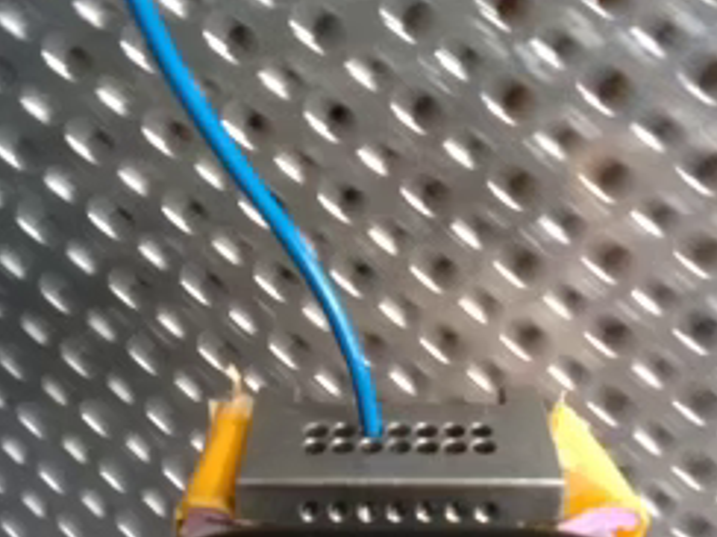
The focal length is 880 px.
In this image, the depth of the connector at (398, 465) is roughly 4 inches.
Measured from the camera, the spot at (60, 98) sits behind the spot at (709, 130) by 1 inch.
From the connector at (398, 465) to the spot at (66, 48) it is 6 inches.
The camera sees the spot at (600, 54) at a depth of 7 inches.
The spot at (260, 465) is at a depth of 4 inches.
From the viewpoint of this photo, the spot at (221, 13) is 8 inches away.
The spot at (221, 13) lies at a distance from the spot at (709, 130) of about 4 inches.
